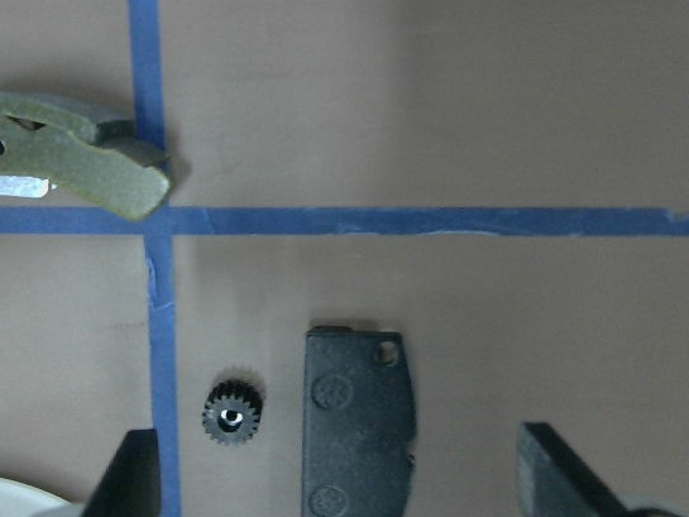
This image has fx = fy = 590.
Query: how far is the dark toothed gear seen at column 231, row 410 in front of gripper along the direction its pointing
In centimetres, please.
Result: 5.4
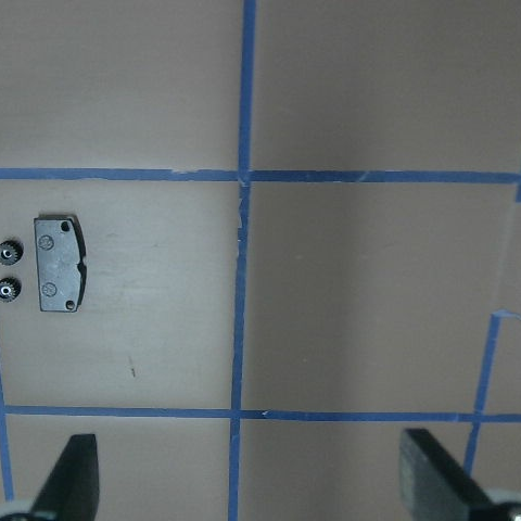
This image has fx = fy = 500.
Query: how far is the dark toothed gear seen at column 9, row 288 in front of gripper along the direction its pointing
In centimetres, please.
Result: 31.0
